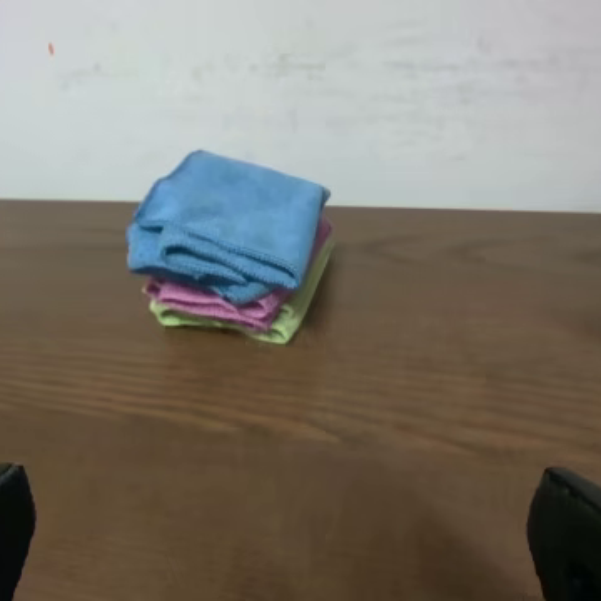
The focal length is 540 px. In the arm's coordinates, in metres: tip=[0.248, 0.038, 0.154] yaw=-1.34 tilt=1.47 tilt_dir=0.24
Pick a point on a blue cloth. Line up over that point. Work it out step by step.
Blue cloth: at (222, 231)
Going straight down, the gripper lands: below the picture
Gap right in the picture ≈ -0.042 m
Gap up in the picture ≈ 0.282 m
Picture right, in the arm's axes = (cos(yaw), sin(yaw)) = (cos(-1.34), sin(-1.34)) = (0.229, -0.973)
Picture up, in the arm's axes = (-sin(yaw), cos(yaw)) = (0.973, 0.229)
Move = gap right * picture right + gap up * picture up = -0.042 * (0.229, -0.973) + 0.282 * (0.973, 0.229) = (0.265, 0.105) m
Goal = tip + move = (0.248, 0.038) + (0.265, 0.105) = (0.513, 0.143) m
Length of the move = sqrt(0.265^2 + 0.105^2) = 0.285 m
Lined up to begin with (within 0.02 m)? 0.285 >= 0.02, so no
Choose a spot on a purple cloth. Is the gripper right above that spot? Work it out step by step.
Purple cloth: at (196, 301)
Going straight down, the gripper lands: below the picture
Gap right in the picture ≈ -0.063 m
Gap up in the picture ≈ 0.268 m
Picture right, in the arm's axes = (cos(yaw), sin(yaw)) = (cos(-1.34), sin(-1.34)) = (0.229, -0.973)
Picture up, in the arm's axes = (-sin(yaw), cos(yaw)) = (0.973, 0.229)
Move = gap right * picture right + gap up * picture up = -0.063 * (0.229, -0.973) + 0.268 * (0.973, 0.229) = (0.246, 0.123) m
Goal = tip + move = (0.248, 0.038) + (0.246, 0.123) = (0.494, 0.161) m
Length of the move = sqrt(0.246^2 + 0.123^2) = 0.275 m
Lined up (within 0.02 m)? 0.275 >= 0.02, so no
